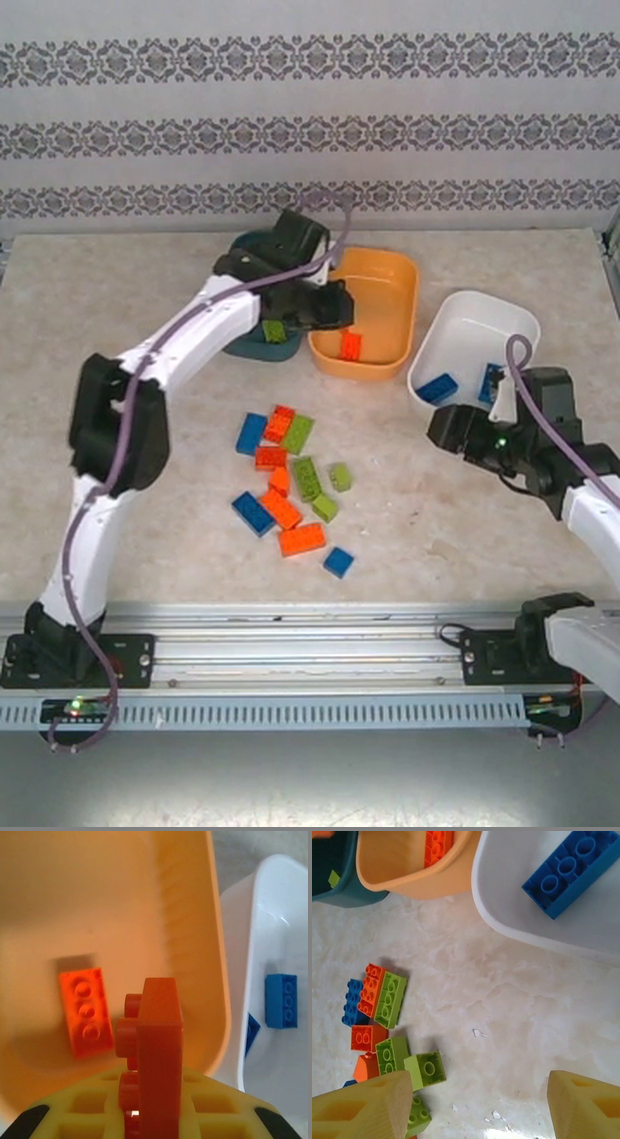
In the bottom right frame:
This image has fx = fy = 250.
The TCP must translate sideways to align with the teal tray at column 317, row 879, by 24 centimeters left.
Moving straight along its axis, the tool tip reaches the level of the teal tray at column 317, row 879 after 34 centimeters.
